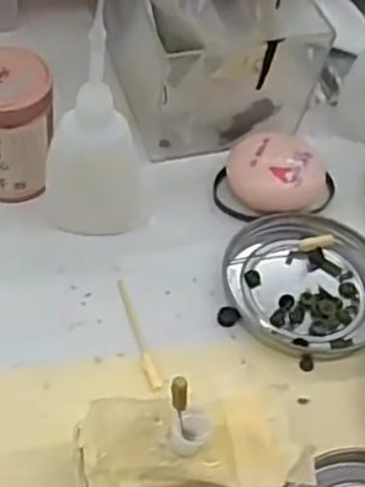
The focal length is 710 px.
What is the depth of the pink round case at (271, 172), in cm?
36.7
